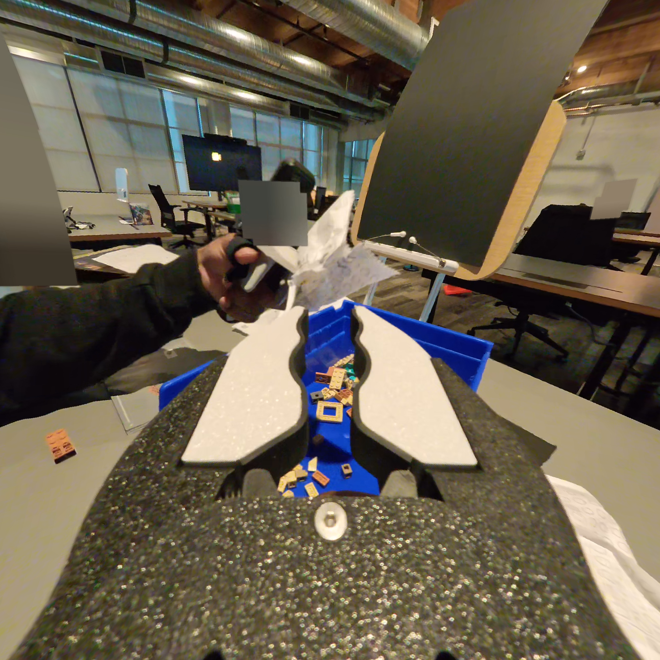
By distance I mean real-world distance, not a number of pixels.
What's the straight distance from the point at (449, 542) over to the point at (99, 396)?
About 44.8 cm.
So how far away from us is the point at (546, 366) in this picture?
About 195.9 cm.
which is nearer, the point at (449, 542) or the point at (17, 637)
The point at (449, 542).
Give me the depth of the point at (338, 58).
About 478.7 cm.
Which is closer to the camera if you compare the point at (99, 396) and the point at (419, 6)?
The point at (99, 396).
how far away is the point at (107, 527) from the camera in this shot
About 5.2 cm.
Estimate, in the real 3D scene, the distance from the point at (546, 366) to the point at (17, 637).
About 248.6 cm.
